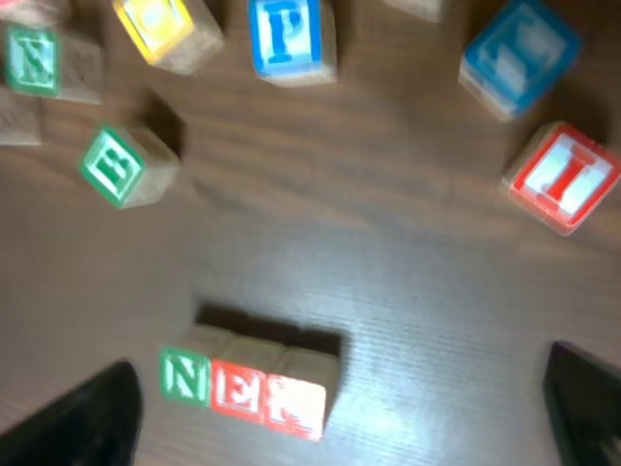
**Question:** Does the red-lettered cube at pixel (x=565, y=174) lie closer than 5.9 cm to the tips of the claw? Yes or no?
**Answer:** no

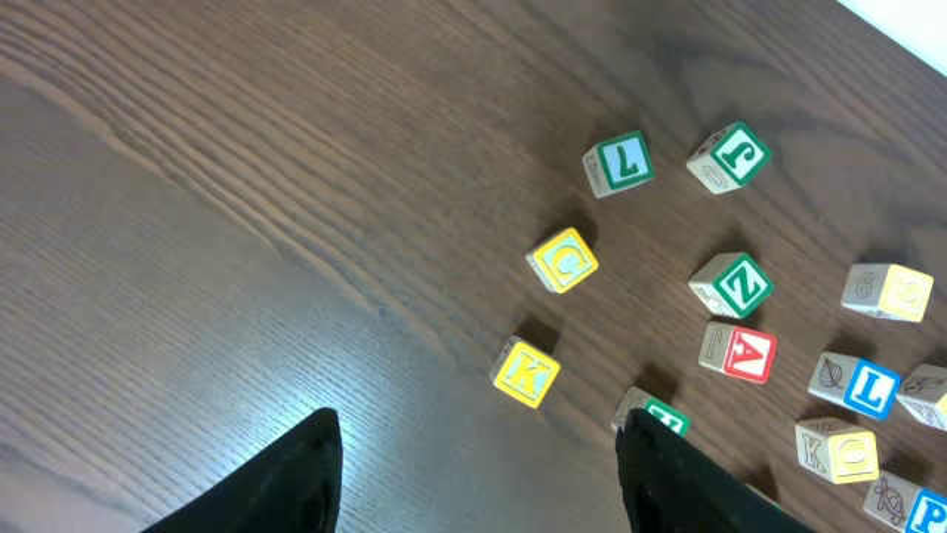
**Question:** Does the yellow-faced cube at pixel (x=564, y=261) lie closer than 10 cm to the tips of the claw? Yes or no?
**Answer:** no

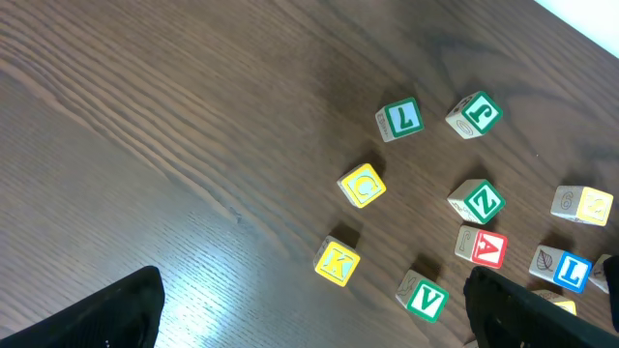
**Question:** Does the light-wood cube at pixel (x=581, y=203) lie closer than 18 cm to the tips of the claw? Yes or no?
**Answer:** no

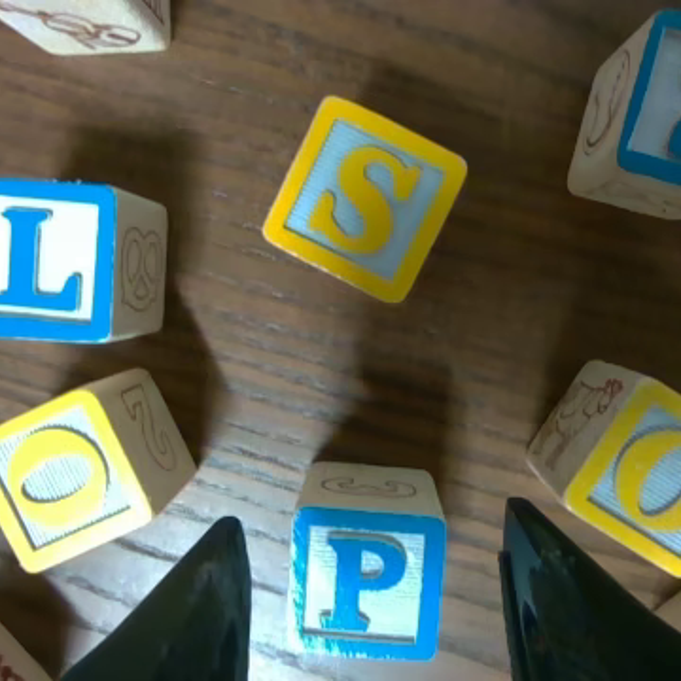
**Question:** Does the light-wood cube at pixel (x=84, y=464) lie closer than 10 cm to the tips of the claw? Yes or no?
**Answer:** yes

